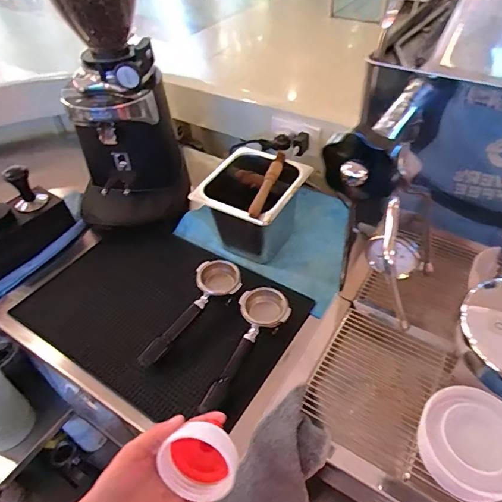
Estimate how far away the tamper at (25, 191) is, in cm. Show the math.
Edges: (6, 168), (39, 210)
True size ≈ 10.2 cm
Size in pixels = √((39 - 6)² + (210 - 168)²) = 53 px
Focal length ≈ 400 px
Distance from the camera = focal length · true size / size in pixels = 400 · 10.2 / 53 = 77.0 cm
